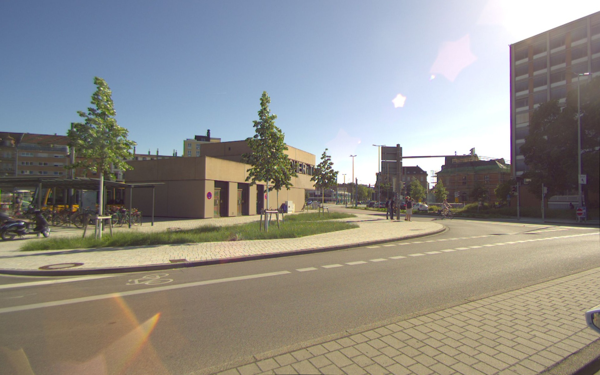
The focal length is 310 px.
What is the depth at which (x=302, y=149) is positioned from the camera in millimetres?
39635

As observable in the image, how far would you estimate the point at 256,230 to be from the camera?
40.3 ft

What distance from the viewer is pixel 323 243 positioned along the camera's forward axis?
31.8 feet

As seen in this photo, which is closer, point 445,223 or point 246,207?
point 445,223

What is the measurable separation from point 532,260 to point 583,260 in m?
1.13

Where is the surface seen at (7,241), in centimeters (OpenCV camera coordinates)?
(-1089, 183, 1135)

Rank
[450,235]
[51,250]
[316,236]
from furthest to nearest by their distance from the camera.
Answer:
[450,235] > [316,236] > [51,250]

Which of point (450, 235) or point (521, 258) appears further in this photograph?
point (450, 235)

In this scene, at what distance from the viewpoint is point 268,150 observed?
13.5 metres

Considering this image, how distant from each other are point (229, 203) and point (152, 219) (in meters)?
6.43

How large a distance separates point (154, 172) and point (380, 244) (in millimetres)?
21334

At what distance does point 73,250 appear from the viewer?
8827 mm

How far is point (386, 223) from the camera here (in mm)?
18322

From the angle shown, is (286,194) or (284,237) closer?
(284,237)

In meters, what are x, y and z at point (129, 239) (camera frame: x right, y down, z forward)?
(-6.07, 1.69, 10.80)

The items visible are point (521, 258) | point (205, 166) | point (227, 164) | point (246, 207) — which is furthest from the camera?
point (246, 207)

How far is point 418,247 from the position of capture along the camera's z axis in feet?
30.2

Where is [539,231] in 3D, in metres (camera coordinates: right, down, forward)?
(10.69, 1.81, 13.86)

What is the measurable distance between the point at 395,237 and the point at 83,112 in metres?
12.2

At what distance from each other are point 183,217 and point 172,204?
253cm

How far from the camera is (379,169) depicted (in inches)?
1041

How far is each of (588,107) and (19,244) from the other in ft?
189

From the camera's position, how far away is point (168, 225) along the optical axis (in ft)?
58.4
